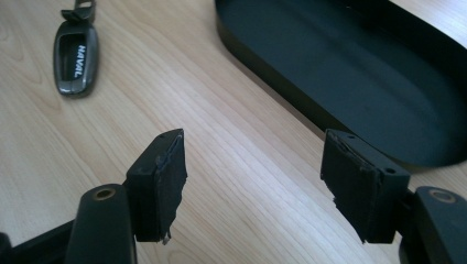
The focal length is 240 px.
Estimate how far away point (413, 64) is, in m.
0.256
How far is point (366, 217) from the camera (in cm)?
7.2
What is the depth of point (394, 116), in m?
0.233
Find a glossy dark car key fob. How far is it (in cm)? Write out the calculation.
Location: (75, 46)
Opposite edges: (54, 48), (97, 48)
Size in the image = 97 - 54 = 43 px
Actual size ≈ 4.0 cm
Distance from the camera = focal length * actual size / size in the image = 240 * 4.0 / 43 = 22.3 cm
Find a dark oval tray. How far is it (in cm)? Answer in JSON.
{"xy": [365, 68], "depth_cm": 25.3}
